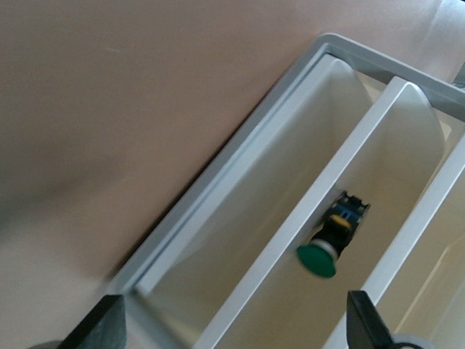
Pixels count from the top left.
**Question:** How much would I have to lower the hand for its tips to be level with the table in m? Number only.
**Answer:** 0.110

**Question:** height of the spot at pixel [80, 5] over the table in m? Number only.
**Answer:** 0.000

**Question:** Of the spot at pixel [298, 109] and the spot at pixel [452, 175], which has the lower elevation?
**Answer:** spot at pixel [298, 109]

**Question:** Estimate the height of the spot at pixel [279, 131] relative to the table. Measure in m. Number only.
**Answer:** 0.028

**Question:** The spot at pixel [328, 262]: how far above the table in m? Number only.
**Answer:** 0.113

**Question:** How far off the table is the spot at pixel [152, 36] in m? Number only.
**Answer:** 0.000

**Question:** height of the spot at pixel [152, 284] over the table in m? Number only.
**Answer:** 0.026

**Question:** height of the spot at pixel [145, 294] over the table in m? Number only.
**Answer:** 0.027

